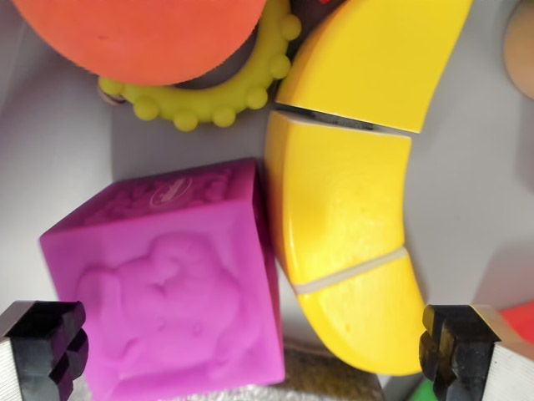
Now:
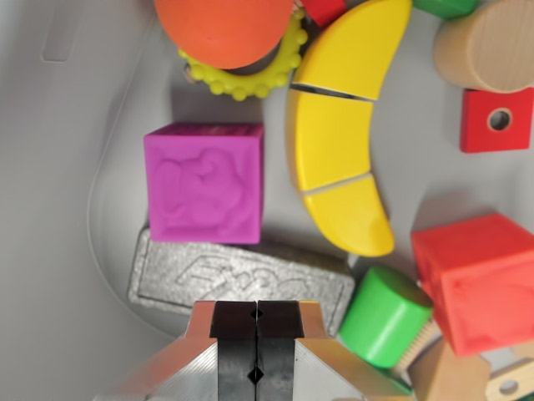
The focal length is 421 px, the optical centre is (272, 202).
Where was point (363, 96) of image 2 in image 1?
[397, 127]
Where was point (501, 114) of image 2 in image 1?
out of view
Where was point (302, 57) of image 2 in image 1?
[291, 61]
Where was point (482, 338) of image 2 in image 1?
out of view
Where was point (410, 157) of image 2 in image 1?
[462, 213]
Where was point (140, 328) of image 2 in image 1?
out of view
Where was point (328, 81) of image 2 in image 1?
[337, 102]
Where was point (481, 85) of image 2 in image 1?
out of view
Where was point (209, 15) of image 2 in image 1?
out of view
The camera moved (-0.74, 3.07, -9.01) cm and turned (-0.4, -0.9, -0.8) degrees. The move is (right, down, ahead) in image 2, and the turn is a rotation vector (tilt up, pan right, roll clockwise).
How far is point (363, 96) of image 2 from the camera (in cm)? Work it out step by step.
In image 1: (397, 127)
Lens distortion: small
Corrected for the turn = (397, 127) rotated by (0.4, 0.9, 0.8) degrees = (405, 125)
Parallax in x = 405 - 363 = 42 px
Pixels from centre = 405 - 272 = 133 px
Depth = (focal length × move right - pixels from centre × move ahead) / parallax = (421 × (-0.74) - 133 × (-9.01)) / 42 = (-311.54 - (-1198.33)) / 42 = 886.79 / 42 = 21.1 cm
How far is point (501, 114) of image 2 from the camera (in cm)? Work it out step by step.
In image 1: out of view, so can't triangulate
Depth by eye ≈ 24.1 cm
